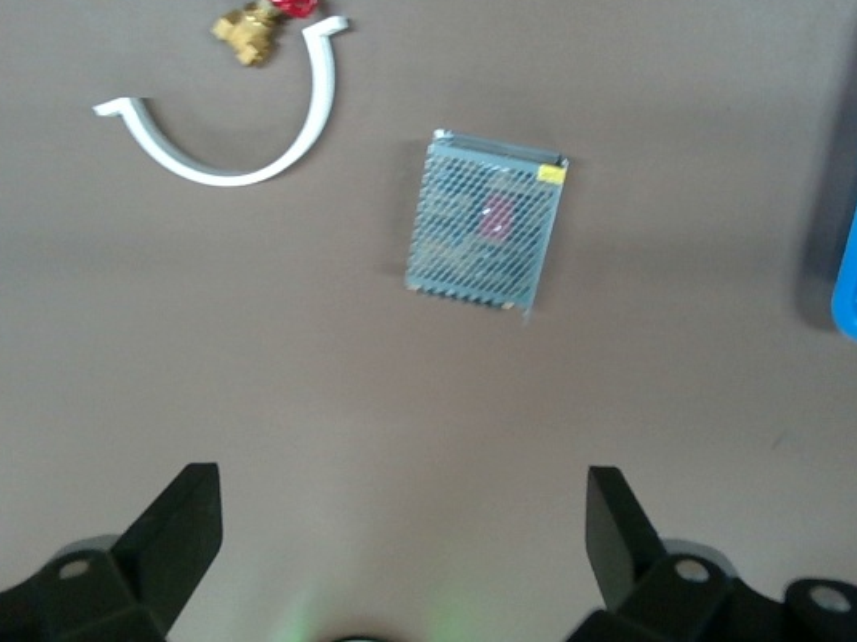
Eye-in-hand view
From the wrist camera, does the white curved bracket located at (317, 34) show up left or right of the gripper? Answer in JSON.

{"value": "left"}

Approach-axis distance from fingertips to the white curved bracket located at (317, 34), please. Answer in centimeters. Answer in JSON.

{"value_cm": 29.0}

